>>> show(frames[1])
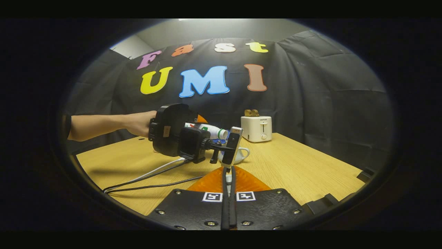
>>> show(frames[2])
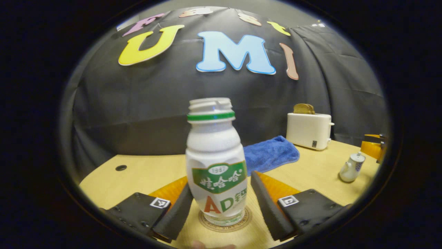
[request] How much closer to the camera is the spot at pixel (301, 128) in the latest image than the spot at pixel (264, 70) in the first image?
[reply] 9.3 in
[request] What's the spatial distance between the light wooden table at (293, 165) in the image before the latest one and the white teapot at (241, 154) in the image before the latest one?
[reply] 7.4 in
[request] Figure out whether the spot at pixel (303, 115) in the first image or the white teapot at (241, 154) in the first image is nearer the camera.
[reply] The white teapot at (241, 154) in the first image
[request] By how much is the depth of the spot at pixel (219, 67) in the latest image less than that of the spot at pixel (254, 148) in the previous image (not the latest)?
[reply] 2.8 in
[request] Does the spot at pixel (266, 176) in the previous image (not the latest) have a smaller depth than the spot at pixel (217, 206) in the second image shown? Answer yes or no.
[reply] No
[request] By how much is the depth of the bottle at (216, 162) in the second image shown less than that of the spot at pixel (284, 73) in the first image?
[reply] 20.6 in
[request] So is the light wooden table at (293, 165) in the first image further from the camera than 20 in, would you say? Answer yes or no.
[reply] No
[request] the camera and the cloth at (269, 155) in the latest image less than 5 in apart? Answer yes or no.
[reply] No
